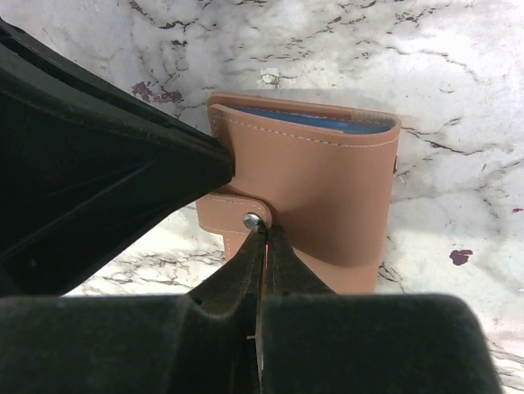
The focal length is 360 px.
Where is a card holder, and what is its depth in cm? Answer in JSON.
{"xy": [315, 163], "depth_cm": 12.1}
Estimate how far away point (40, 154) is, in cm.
8.7
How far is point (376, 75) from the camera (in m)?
0.118
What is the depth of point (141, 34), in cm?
13.8
